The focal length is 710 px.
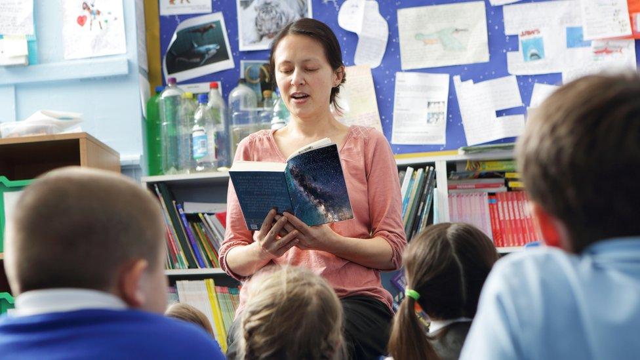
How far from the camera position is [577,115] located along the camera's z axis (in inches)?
25.3

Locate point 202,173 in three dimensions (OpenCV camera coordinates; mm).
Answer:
(-443, -25, 2666)

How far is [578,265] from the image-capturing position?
64 cm

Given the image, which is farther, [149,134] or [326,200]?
[149,134]

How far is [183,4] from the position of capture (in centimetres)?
297

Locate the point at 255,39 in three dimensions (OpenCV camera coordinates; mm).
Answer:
(-266, -577, 2916)

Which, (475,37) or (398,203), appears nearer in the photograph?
(398,203)

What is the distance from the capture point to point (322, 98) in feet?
6.31

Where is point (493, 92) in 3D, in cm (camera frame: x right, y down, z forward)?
(68, -34, 276)

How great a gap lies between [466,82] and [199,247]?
1.22 metres

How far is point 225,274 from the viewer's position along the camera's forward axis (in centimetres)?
277

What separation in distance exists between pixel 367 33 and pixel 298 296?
71.3 inches

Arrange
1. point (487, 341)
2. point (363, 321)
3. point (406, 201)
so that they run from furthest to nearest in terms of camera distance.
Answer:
point (406, 201)
point (363, 321)
point (487, 341)

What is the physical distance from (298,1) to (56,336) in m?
2.33

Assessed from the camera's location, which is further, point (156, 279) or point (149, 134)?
point (149, 134)

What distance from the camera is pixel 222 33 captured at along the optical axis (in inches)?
116

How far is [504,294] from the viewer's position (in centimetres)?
64

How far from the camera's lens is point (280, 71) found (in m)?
1.94

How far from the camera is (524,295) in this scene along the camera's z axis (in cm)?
64

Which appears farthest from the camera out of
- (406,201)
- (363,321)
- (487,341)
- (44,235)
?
(406,201)

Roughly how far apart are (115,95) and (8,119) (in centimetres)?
46

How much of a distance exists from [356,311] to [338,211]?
0.23m

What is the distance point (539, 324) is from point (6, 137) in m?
2.37
